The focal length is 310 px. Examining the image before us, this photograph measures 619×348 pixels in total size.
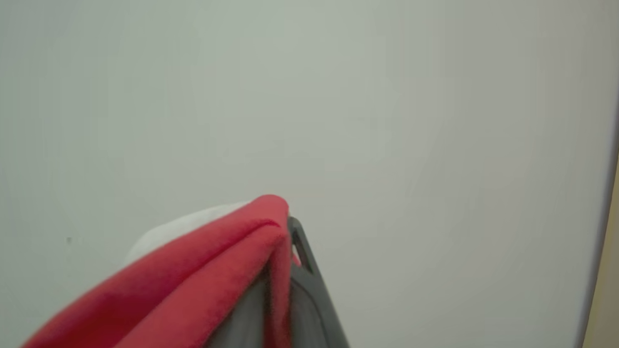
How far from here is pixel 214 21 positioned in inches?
17.63

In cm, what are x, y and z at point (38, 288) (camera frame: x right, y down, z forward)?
(-33.6, 14.0, 32.7)

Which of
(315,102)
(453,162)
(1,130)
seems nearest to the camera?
(1,130)

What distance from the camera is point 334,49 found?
19.83 inches

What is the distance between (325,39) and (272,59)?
9.0cm

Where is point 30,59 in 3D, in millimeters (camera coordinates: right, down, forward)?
(-328, -137, 333)

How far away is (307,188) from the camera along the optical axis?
0.52m

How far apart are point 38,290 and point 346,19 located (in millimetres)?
576

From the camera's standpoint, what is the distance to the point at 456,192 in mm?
594

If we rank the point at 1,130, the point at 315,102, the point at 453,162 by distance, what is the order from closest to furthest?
the point at 1,130 < the point at 315,102 < the point at 453,162

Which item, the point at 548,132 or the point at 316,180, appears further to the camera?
the point at 548,132

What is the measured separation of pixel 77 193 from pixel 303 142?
0.33 m

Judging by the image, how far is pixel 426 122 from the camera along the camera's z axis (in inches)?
22.00

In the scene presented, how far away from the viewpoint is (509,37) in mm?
574

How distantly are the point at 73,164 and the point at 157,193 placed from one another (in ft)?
0.34

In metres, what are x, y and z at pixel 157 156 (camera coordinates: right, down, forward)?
(-0.209, -0.025, 0.403)

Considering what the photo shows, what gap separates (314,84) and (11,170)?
420 millimetres

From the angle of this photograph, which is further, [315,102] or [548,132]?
[548,132]

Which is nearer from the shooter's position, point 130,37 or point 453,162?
point 130,37

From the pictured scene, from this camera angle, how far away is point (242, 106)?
0.47 metres

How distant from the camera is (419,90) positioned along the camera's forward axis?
0.55 metres

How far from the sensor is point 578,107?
64.2cm

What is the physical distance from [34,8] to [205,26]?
203 mm
